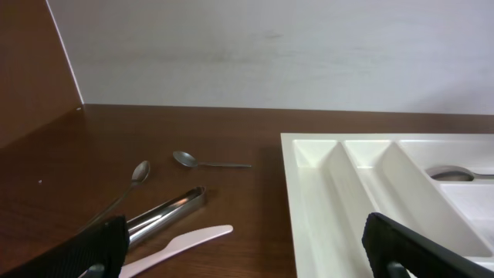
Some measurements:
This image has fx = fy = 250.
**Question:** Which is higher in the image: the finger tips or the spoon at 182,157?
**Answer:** the spoon at 182,157

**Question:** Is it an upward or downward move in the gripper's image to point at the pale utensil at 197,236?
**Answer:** down

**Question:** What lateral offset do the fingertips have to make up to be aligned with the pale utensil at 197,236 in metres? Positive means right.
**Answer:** -0.058

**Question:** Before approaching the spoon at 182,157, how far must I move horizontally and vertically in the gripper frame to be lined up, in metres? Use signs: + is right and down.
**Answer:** [-0.110, 0.140]

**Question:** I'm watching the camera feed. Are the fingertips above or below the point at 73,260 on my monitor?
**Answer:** above

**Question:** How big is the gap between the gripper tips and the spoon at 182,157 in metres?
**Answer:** 0.344

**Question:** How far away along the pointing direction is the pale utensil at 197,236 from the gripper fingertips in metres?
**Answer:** 0.144

